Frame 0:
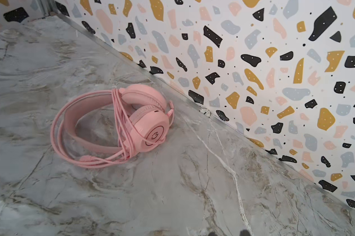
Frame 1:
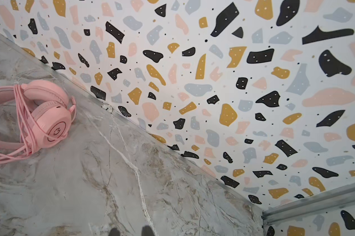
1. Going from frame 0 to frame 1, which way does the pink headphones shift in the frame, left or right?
left
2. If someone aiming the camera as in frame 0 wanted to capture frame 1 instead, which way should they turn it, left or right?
right
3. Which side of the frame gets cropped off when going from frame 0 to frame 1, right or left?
left
